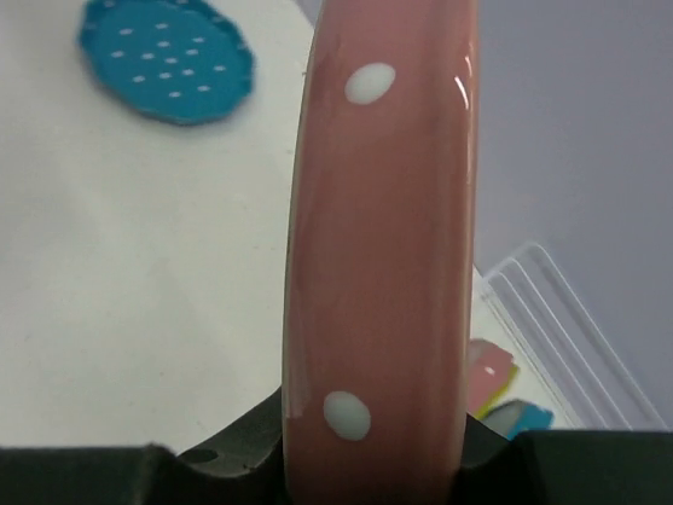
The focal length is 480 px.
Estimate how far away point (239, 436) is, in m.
0.08
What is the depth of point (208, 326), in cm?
49.2
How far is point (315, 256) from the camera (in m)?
0.07
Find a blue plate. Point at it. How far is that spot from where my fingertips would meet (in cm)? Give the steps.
Where the fingertips would meet: pixel (352, 368), depth ≈ 14.9 cm
Blue plate: pixel (172, 57), depth ≈ 56.9 cm
Ahead = object depth - fingertip depth = 56.9 - 14.9 = 42.0 cm
Right of the fingertips ≈ -22.4 cm
Down from the fingertips ≈ -30.9 cm
Straight-line distance = sqrt(ahead^2 + right^2 + down^2) = sqrt(42.0^2 + (-22.4)^2 + (-30.9)^2) = 56.8 cm
